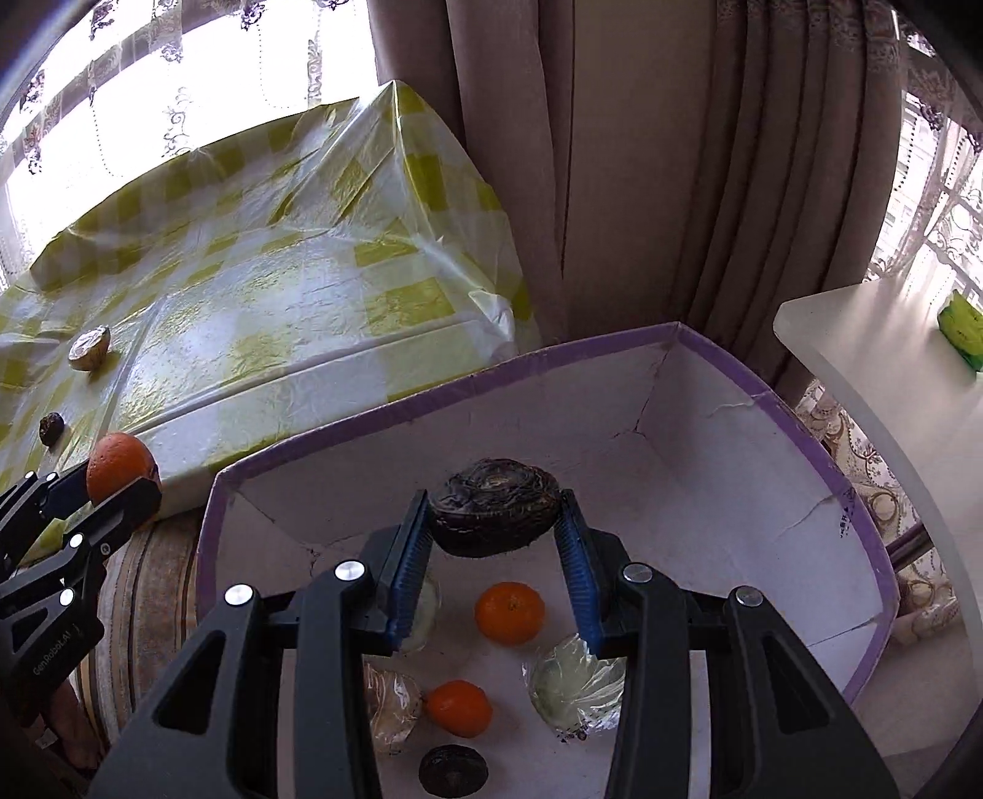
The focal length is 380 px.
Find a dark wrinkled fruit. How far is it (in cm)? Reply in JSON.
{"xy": [496, 506], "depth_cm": 10.2}
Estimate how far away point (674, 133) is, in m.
0.477
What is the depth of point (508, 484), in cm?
11.0
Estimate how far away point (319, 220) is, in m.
0.376
